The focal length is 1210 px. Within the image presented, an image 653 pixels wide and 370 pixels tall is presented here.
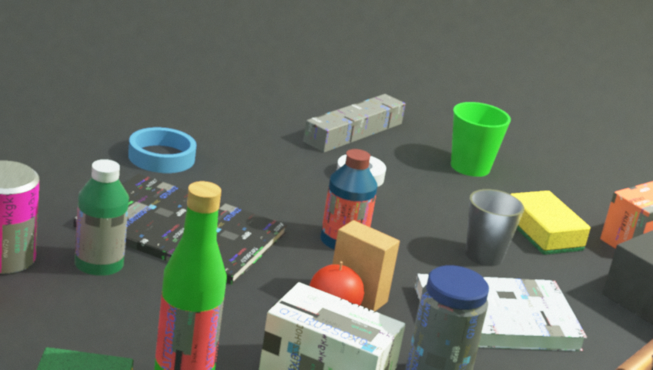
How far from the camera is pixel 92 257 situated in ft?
4.51

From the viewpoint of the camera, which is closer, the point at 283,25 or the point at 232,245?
the point at 232,245

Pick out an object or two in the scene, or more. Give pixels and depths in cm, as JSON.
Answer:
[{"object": "sponge", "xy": [550, 224], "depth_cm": 158.4}]

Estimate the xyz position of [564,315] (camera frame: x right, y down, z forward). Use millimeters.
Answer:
(280, 153, 1420)

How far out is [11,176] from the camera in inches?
52.57

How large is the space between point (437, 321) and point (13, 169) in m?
0.50

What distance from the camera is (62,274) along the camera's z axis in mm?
1378

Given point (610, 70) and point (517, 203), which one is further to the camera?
point (610, 70)

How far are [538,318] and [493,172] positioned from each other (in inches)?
16.48

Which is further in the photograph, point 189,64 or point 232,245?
point 189,64

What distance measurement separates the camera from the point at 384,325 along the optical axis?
1.24 meters

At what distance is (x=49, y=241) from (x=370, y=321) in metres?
0.43

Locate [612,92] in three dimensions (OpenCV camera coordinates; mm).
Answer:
(509, -164, 2151)

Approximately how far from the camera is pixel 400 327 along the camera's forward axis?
4.064 feet

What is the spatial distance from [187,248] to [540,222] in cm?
61.3

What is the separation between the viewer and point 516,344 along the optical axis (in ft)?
4.52

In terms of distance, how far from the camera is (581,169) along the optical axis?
1840 millimetres

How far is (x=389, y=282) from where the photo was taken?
1.41 m
